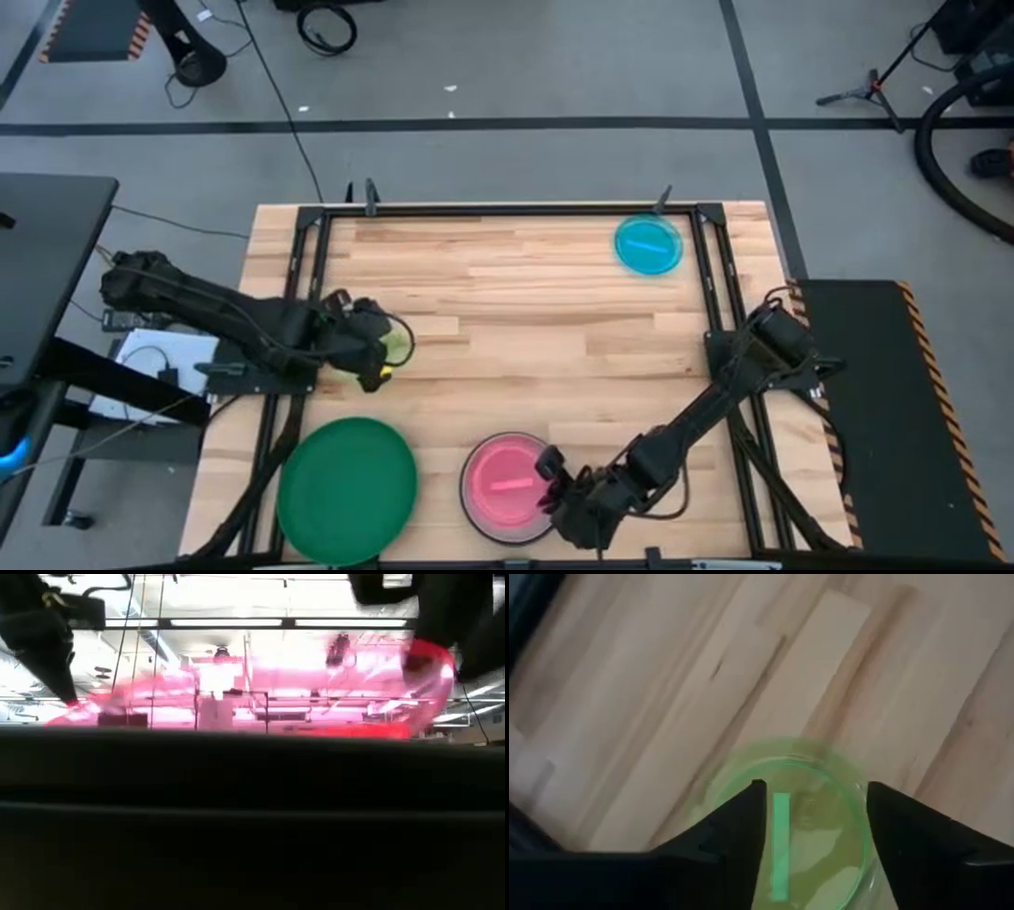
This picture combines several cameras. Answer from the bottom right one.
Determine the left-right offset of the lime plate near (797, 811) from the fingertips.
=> left by 0.8 centimeters
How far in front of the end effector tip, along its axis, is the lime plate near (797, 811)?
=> about 9.4 centimeters
